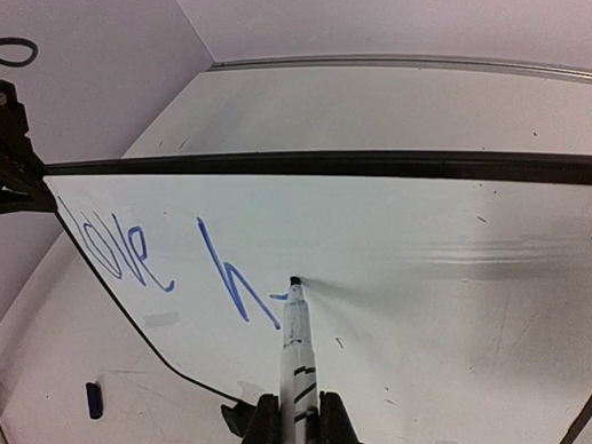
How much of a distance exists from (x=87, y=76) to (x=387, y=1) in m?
0.515

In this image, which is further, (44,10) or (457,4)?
(44,10)

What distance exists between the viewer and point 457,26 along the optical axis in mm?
447

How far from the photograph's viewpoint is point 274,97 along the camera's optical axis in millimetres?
572

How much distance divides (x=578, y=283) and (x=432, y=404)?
0.323ft

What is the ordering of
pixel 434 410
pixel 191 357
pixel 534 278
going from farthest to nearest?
1. pixel 191 357
2. pixel 434 410
3. pixel 534 278

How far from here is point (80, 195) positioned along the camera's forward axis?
0.614 ft

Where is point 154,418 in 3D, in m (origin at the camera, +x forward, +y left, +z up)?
(0.324, 0.133, -0.185)

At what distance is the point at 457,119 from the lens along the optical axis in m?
0.395

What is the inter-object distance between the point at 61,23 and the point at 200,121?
1.027 feet

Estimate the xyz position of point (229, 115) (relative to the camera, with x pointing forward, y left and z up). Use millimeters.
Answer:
(594, 104, 166)

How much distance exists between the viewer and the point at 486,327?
0.111m

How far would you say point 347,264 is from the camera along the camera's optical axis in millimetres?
123

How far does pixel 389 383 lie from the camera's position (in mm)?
160

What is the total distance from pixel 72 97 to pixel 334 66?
0.451 m

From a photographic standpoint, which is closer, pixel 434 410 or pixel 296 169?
pixel 296 169

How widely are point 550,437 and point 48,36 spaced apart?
2.532ft

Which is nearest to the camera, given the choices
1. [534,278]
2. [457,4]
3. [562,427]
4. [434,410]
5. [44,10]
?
[534,278]

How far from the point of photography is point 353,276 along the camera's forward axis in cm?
12.5

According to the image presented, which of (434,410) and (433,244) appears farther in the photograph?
(434,410)

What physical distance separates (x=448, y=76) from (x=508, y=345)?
0.420 meters

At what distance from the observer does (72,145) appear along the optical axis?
24.13 inches

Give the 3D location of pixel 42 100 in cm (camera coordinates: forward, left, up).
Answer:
(54.8, 42.6, 20.1)
